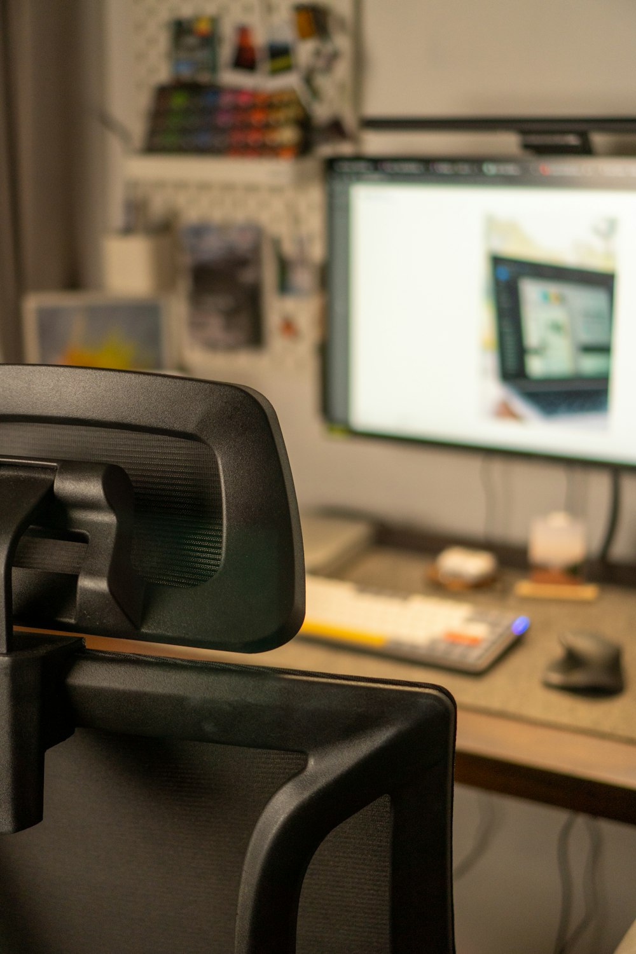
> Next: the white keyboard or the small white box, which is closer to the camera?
It's the white keyboard.
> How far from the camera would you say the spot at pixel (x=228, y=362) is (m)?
It's roughly 2.05 m from the lens.
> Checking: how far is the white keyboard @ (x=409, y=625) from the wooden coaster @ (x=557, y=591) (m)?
That's roughly 0.22 m.
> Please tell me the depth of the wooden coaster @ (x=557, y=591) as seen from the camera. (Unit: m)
About 1.78 m from the camera.
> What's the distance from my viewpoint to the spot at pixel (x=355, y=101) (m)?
It's roughly 1.90 m from the lens.
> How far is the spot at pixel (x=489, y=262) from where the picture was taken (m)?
Depth: 1.74 m.
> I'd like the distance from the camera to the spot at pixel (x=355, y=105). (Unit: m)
Around 1.90 m.
